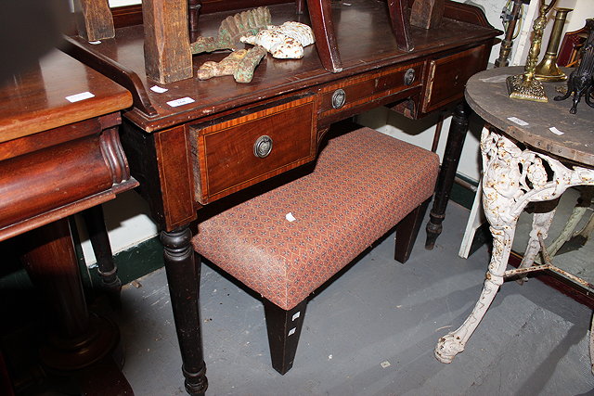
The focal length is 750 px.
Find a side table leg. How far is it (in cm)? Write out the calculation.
Location: (447, 172)
Endpoints: (429, 249), (464, 102)
Apparent size = √((464 - 429)² + (249 - 102)²) = 151 px
Physical size ≈ 56.0 cm
Distance = focal length × physical size / apparent size = 750 × 56.0 / 151 = 278.1 cm
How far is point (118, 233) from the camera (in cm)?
264.6
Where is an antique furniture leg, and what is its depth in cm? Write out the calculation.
Location: (67, 300)
Endpoints: (43, 226), (87, 365)
Apparent size = √((87 - 43)² + (365 - 226)²) = 146 px
Physical size ≈ 41.7 cm
Distance = focal length × physical size / apparent size = 750 × 41.7 / 146 = 214.2 cm
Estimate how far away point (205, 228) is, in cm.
222.2
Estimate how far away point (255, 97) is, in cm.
186.4
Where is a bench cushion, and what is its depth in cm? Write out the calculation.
Location: (320, 215)
Endpoints: (224, 269), (430, 152)
Apparent size = √((430 - 224)² + (269 - 152)²) = 237 px
Physical size ≈ 71.2 cm
Distance = focal length × physical size / apparent size = 750 × 71.2 / 237 = 225.3 cm
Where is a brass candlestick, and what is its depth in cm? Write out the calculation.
Location: (552, 47)
Endpoints: (547, 81), (562, 8)
Apparent size = √((562 - 547)² + (81 - 8)²) = 75 px
Physical size ≈ 23.0 cm
Distance = focal length × physical size / apparent size = 750 × 23.0 / 75 = 230.0 cm
